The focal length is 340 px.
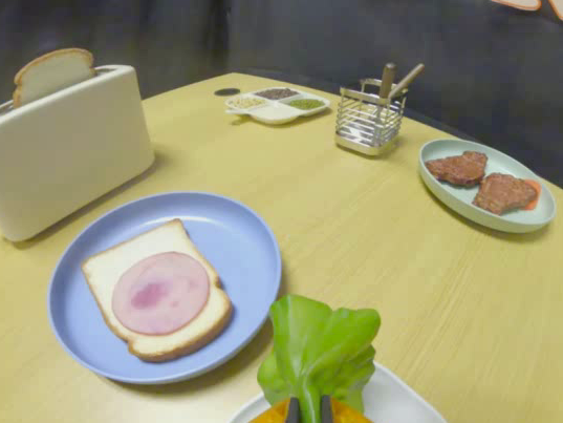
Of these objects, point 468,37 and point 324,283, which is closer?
point 324,283

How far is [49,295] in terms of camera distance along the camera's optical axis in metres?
0.237

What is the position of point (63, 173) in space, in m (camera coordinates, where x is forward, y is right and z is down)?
(0.333, -0.247, -0.061)

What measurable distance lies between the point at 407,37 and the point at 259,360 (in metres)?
0.737

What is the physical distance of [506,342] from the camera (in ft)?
0.780

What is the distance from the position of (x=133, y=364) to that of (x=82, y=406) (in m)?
0.067

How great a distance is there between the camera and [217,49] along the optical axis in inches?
37.04

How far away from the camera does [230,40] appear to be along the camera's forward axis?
91.6 centimetres

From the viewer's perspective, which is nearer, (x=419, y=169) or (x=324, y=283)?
(x=324, y=283)

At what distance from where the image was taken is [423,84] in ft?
2.157

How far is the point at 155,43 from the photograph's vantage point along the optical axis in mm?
804

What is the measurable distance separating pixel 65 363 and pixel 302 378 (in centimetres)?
22.8

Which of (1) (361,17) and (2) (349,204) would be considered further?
(1) (361,17)

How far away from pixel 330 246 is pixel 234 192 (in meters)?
0.143

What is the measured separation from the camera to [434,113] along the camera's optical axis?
67.5 cm

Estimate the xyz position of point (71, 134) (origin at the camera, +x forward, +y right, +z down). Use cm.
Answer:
(32.0, -22.9, -10.7)

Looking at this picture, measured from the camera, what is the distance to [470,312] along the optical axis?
268mm
